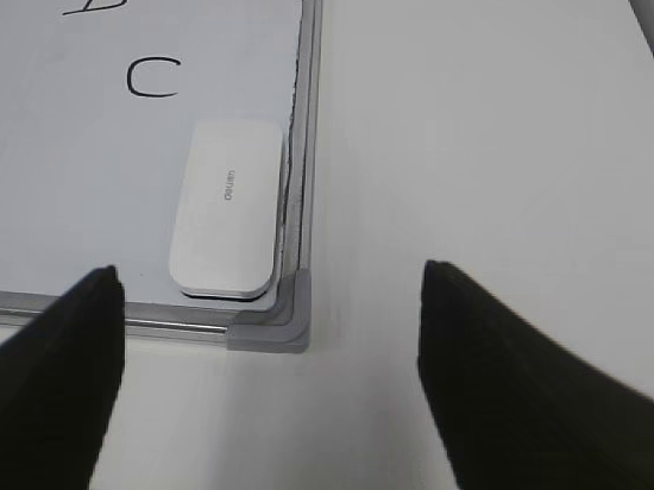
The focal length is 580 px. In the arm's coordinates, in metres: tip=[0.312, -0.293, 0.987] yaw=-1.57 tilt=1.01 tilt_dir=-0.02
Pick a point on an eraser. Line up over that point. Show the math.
Eraser: pixel (227, 208)
Where the gripper would land: (248, 462)
Offset right in the picture ≈ -0.015 m
Offset up in the picture ≈ 0.139 m
Picture right, in the arm's axes = (cos(yaw), sin(yaw)) = (cos(-1.57), sin(-1.57)) = (0.001, -1.000)
Picture up, in the arm's axes = (-sin(yaw), cos(yaw)) = (1.000, 0.001)
Move = offset right * picture right + offset up * picture up = -0.015 * (0.001, -1.000) + 0.139 * (1.000, 0.001) = (0.139, 0.015) m
Goal = tip + move = (0.312, -0.293) + (0.139, 0.015) = (0.451, -0.278) m
Length of the move = sqrt(0.139^2 + 0.015^2) = 0.140 m
Lined up to begin with (within 0.02 m)? 0.140 >= 0.02, so no
